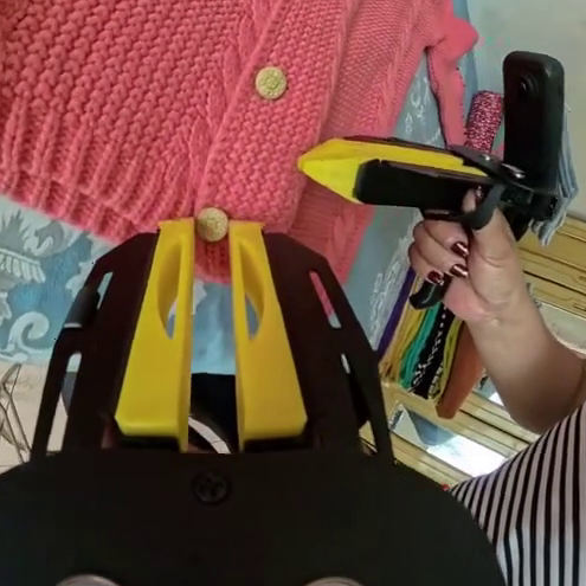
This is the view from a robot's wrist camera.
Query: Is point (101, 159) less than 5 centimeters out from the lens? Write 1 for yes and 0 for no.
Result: 0
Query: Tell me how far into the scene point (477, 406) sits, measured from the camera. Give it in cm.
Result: ~164.4 centimeters
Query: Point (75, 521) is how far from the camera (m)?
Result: ~0.040 meters
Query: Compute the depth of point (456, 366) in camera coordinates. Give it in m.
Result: ~0.680 meters
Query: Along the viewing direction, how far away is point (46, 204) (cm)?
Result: ~11.0 centimeters
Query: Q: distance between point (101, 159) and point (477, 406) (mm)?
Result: ~1989 millimeters
